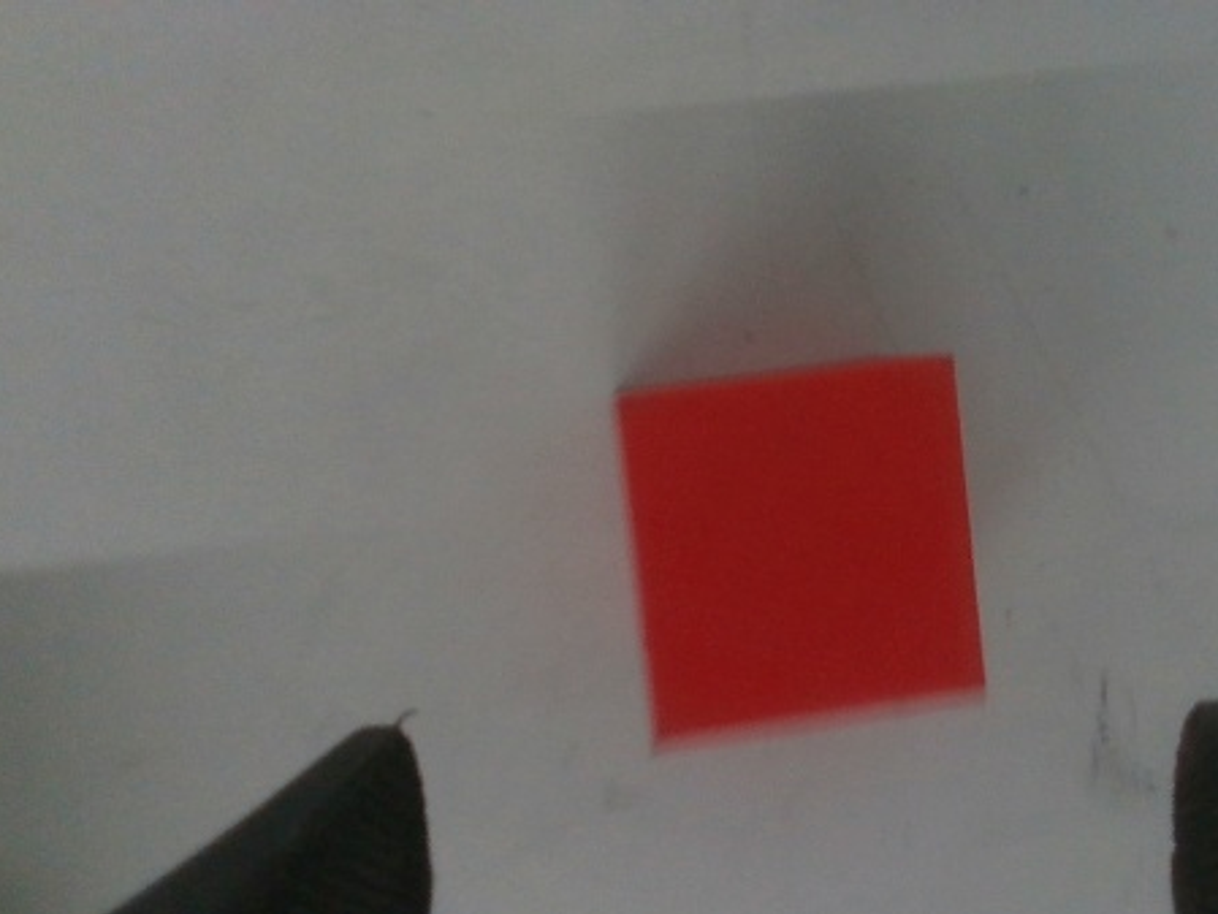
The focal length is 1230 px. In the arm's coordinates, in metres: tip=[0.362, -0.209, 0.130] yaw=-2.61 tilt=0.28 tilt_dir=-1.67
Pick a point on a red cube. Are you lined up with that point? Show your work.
Red cube: pixel (801, 543)
Where the gripper would land: (721, 649)
Gap right in the picture ~ 0.012 m
Gap up in the picture ~ 0.015 m
Picture right, in the arm's axes = (cos(yaw), sin(yaw)) = (cos(-2.61), sin(-2.61)) = (-0.862, -0.507)
Picture up, in the arm's axes = (-sin(yaw), cos(yaw)) = (0.507, -0.862)
Move = gap right * picture right + gap up * picture up = 0.012 * (-0.862, -0.507) + 0.015 * (0.507, -0.862) = (-0.003, -0.019) m
Target = tip + move = (0.362, -0.209) + (-0.003, -0.019) = (0.359, -0.228) m
Distance to move = sqrt((-0.003)**2 + (-0.019)**2) = 0.019 m
Lined up (within 0.02 m)? 0.019 < 0.02, so yes
